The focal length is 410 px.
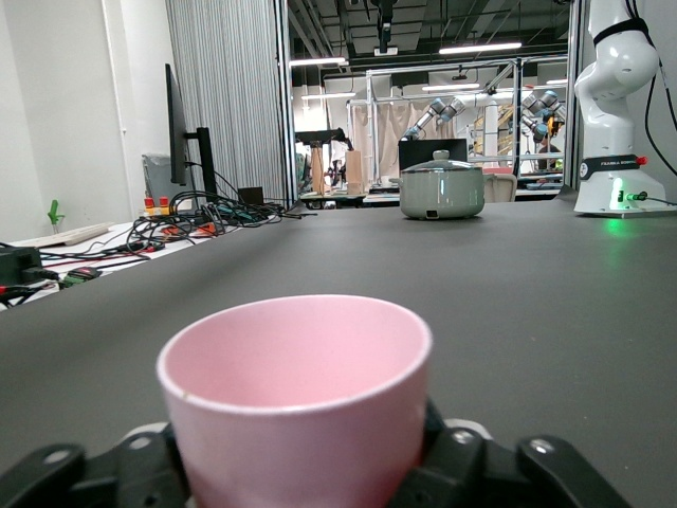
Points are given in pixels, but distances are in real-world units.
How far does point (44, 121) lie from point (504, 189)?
2.85 meters

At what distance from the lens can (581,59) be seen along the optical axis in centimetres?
157.0

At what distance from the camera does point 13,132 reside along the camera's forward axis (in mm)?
2451

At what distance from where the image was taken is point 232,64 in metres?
2.86

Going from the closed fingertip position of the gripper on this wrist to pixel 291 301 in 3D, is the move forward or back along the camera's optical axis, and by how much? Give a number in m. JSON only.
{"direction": "back", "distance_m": 0.021}

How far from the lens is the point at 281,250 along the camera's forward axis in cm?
76.7

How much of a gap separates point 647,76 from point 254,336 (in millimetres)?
1119

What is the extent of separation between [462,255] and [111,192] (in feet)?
8.39

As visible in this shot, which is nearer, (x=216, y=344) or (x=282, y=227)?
(x=216, y=344)

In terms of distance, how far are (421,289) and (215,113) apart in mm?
2886

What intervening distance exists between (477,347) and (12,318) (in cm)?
46.4

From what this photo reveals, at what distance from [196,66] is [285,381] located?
128.20 inches

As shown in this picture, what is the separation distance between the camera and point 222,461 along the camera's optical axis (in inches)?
3.53

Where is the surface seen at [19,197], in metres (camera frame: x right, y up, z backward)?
(-1.963, 0.372, -2.472)

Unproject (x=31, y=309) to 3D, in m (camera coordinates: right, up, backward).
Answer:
(-0.350, -0.057, -0.457)

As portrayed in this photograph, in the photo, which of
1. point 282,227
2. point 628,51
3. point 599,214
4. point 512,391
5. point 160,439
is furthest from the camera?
point 282,227

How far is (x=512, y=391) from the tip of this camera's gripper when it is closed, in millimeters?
126

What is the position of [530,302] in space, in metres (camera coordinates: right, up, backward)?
(0.178, -0.041, -0.387)

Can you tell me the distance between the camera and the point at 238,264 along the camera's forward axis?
0.66 metres

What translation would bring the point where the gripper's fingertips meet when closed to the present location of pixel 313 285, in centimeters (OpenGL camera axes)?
(-2.4, 3.0, -33.1)

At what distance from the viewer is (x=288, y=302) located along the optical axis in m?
0.14

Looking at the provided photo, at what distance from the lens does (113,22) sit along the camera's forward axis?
7.793 ft

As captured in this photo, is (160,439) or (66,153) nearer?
(160,439)

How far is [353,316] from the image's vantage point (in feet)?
0.46

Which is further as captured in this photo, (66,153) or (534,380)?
(66,153)

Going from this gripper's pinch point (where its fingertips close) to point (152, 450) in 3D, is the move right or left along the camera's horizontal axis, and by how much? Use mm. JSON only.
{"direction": "left", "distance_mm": 41}

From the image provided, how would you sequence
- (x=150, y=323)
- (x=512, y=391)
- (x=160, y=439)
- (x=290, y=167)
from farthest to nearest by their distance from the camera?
(x=290, y=167)
(x=150, y=323)
(x=512, y=391)
(x=160, y=439)
